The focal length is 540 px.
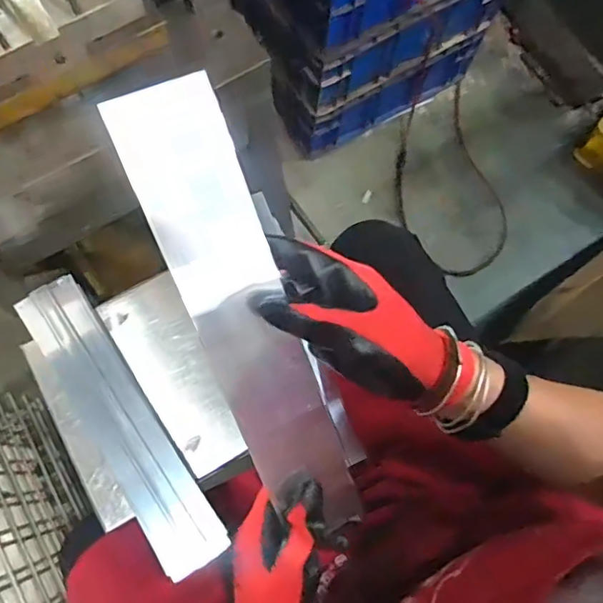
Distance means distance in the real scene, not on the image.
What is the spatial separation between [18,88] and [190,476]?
0.40m

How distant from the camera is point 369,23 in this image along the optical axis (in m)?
0.94

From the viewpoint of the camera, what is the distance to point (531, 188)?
1.25 m

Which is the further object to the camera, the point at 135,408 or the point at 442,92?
the point at 442,92

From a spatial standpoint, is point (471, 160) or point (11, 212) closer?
point (11, 212)

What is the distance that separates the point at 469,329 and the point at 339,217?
2.328 feet

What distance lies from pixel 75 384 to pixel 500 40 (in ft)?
4.20

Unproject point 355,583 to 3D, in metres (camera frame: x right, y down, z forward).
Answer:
(0.046, 0.239, 0.462)

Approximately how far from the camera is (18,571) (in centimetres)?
66.8

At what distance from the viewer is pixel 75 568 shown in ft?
1.92

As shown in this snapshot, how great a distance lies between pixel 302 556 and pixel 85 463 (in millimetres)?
311

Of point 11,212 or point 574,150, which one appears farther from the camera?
point 574,150

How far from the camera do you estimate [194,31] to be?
56.2 centimetres

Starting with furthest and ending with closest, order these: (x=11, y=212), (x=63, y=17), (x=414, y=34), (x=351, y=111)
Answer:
1. (x=351, y=111)
2. (x=414, y=34)
3. (x=11, y=212)
4. (x=63, y=17)

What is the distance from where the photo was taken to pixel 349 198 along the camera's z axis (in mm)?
1249

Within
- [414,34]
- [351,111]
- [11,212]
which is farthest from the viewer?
[351,111]

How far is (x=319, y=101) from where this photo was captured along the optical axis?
1.09m

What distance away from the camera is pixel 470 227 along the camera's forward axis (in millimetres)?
1222

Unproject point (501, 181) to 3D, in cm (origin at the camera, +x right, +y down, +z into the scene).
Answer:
(45.9, -27.5, 125.0)

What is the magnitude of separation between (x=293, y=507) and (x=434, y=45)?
1083 mm

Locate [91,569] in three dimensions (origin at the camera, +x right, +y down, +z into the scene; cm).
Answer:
(-22.5, 28.8, 58.5)

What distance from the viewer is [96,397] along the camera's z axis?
0.57 m

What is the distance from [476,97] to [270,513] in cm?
115.1
